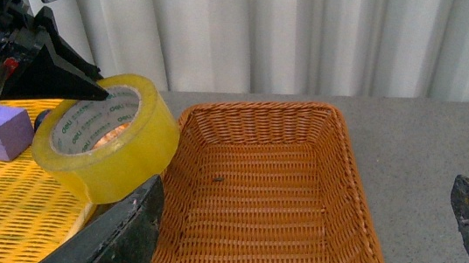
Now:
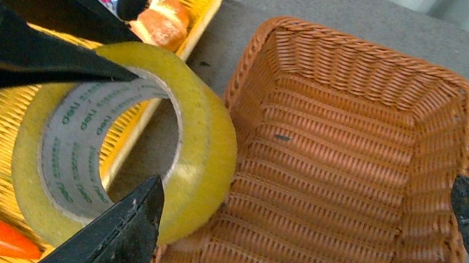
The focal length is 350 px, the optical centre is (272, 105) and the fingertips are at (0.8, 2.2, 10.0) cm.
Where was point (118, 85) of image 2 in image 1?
[96, 108]
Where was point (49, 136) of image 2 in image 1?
[55, 135]
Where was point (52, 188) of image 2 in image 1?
[61, 153]
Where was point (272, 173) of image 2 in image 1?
[216, 202]
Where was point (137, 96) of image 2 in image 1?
[107, 124]
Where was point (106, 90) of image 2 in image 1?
[88, 115]
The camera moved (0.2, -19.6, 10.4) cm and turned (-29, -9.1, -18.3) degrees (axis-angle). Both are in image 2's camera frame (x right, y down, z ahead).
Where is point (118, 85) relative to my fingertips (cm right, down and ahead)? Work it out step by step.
Match in image 1: (96, 108)
Lens distortion: small
Without the rotation = (96, 108) rotated by (29, 9.1, 18.3) degrees = (176, -132)
Shift in y = -132 - 85 = -217 px
Pixels from centre = -132 - 105 = -237 px
Depth = (focal length · move down - pixels from centre · move ahead) / shift = (350 · (-19.6) - (-237) · 10.4) / (-217) = (-6860 - (-2464.8)) / (-217) = -4395.2 / (-217) = 20.3 cm
Right of the camera = (x - centre x) · depth / focal length = (118 - 272) · 20.3 / 350 = -8.9 cm
Down from the camera = (y - centre y) · depth / focal length = (85 - 105) · 20.3 / 350 = -1.2 cm
Offset = (right, down, depth) - fingertips = (-8.9, -1.2, 20.3) - (0.8, 2.2, 10.0) = (-9.7, -3.4, 10.3) cm
Would the fingertips close on that exact spot? no
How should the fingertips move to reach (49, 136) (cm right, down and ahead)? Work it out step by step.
Match in image 1: (55, 135)
Lens distortion: small
Without the rotation = (55, 135) rotated by (29, 9.1, 18.3) degrees = (133, -112)
Shift in y = -112 - 136 = -248 px
Pixels from centre = -112 - 105 = -217 px
Depth = (focal length · move down - pixels from centre · move ahead) / shift = (350 · (-19.6) - (-217) · 10.4) / (-248) = (-6860 - (-2256.8)) / (-248) = -4603.2 / (-248) = 18.6 cm
Right of the camera = (x - centre x) · depth / focal length = (49 - 272) · 18.6 / 350 = -11.9 cm
Down from the camera = (y - centre y) · depth / focal length = (136 - 105) · 18.6 / 350 = 1.6 cm
Offset = (right, down, depth) - fingertips = (-11.9, 1.6, 18.6) - (0.8, 2.2, 10.0) = (-12.7, -0.6, 8.6) cm
Would the fingertips close on that exact spot? no
